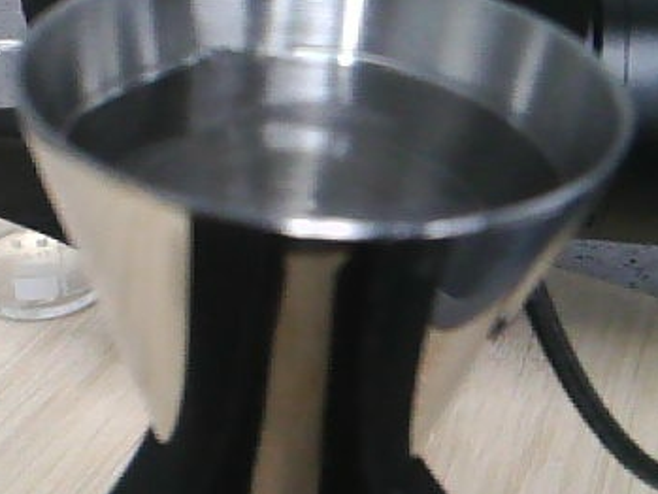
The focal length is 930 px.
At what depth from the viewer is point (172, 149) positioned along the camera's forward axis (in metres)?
0.09

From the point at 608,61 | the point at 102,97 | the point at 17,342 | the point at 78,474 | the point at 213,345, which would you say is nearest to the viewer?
the point at 213,345

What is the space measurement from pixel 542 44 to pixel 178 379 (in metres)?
0.05

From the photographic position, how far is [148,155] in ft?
0.30

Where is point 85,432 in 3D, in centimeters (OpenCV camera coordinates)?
(-5.7, 4.3, 21.6)

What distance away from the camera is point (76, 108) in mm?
86

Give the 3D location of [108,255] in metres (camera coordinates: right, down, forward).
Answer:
(-0.016, 0.001, 0.068)

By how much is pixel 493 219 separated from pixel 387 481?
0.103ft

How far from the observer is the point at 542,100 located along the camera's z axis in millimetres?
92

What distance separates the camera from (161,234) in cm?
6.1

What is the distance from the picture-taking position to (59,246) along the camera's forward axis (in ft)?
0.90

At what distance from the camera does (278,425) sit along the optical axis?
0.07 meters

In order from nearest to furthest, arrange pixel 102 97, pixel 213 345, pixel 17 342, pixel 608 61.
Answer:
1. pixel 213 345
2. pixel 102 97
3. pixel 608 61
4. pixel 17 342

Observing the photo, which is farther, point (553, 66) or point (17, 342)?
point (17, 342)

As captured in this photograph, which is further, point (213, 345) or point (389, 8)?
point (389, 8)

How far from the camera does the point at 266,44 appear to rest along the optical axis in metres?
0.10

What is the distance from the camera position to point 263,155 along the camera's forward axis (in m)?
0.09

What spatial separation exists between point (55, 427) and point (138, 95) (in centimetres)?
14.5

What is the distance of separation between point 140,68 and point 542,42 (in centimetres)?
4.0

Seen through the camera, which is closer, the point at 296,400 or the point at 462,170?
the point at 296,400

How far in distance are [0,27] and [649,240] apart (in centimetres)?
35.2

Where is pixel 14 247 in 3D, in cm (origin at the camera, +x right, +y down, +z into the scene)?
(-9.3, 0.0, 27.1)
